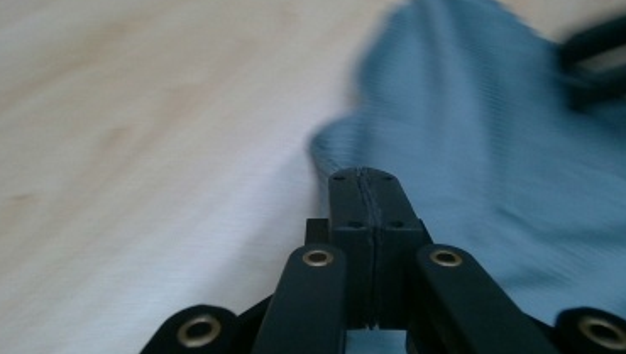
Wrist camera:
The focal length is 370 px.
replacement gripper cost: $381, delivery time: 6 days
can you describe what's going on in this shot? a black gripper with its jaws closed is at the bottom of the view, by a crumpled blue-grey cloth on a pale surface. another dark object is partly visible at the upper right, and the picture is a bit blurry.
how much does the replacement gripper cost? $381
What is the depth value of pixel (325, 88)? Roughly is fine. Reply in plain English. Approximately 20 cm.
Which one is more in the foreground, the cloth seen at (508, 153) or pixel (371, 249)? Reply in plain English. That would be pixel (371, 249).
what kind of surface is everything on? it looks like a light, pale surface with a wood-like grain.
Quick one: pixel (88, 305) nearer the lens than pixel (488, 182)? yes
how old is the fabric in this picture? i can't tell how old it is from a photo.
